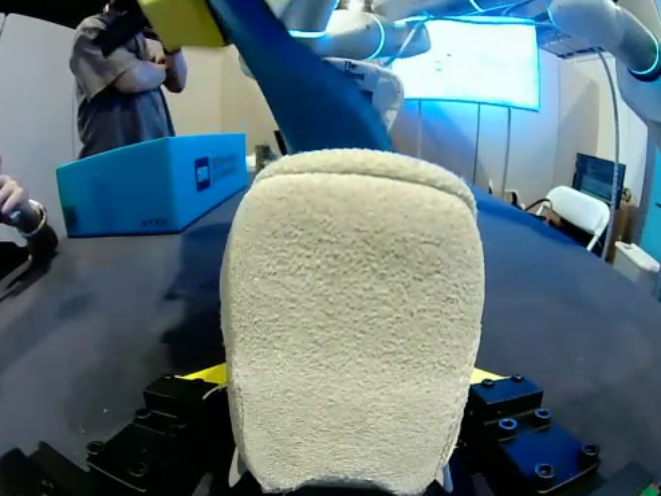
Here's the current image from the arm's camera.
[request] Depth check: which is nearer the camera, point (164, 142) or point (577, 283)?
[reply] Point (577, 283).
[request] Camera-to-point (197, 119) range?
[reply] 218.1 cm.
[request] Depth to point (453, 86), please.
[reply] 153.8 cm.
